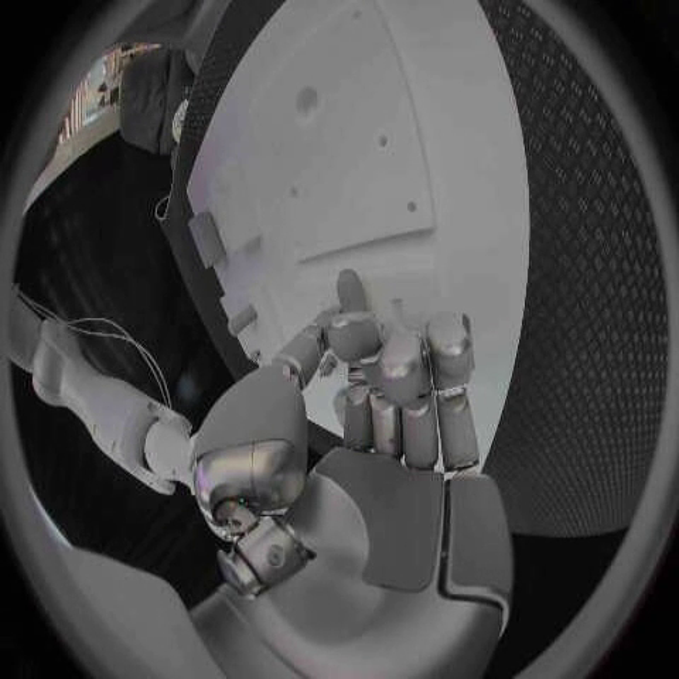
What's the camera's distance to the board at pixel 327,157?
9.6 centimetres

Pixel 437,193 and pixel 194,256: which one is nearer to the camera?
Pixel 437,193

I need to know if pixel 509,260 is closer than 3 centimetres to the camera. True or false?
False

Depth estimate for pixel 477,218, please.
7.6 centimetres

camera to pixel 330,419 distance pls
27.7 centimetres

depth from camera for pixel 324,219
11.9 centimetres

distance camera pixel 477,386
12.0 centimetres

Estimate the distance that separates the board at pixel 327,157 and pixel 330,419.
25.8 centimetres

